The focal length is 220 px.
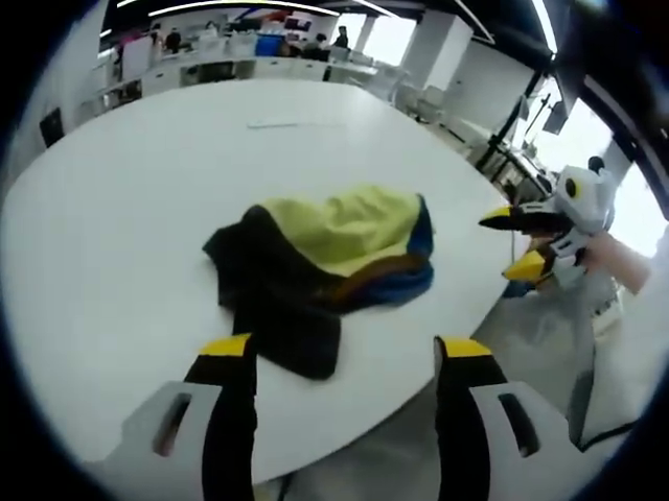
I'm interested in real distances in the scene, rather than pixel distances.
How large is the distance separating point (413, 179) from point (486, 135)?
2.14 m

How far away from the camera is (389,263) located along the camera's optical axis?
248mm

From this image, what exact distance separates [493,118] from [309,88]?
15.217 ft

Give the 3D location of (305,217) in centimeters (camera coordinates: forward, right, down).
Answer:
(21.8, -3.7, -2.7)

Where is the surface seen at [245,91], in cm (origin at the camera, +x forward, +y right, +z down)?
(61.8, -36.4, -57.0)

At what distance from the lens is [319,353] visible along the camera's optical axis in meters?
0.19

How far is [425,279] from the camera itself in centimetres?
28.3

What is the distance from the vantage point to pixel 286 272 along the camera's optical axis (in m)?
0.21

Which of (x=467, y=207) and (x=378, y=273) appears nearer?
(x=378, y=273)

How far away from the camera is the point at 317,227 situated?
0.22 metres

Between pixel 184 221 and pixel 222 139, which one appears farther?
pixel 222 139

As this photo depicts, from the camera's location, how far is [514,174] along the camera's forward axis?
7.241 feet

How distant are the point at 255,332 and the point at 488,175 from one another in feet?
6.84

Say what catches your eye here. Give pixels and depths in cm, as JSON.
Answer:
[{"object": "crumpled garment", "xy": [319, 261], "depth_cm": 23.5}]

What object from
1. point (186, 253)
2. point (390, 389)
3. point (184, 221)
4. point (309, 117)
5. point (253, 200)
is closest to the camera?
point (390, 389)

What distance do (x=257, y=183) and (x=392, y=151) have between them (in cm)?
36.8

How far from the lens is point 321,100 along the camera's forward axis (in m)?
0.69

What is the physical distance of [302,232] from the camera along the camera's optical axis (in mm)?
219
